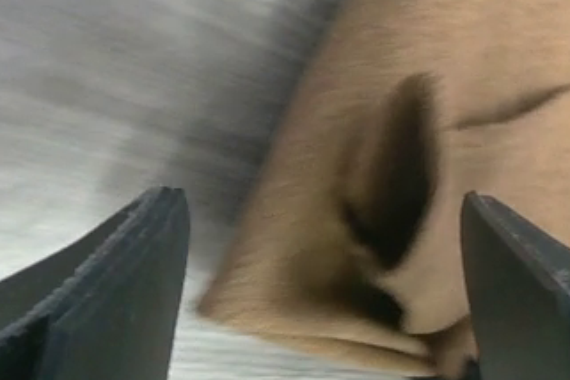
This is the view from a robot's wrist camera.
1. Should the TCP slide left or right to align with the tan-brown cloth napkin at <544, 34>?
Right.
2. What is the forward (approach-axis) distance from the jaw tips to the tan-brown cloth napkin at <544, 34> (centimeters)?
Approximately 11.5 cm.
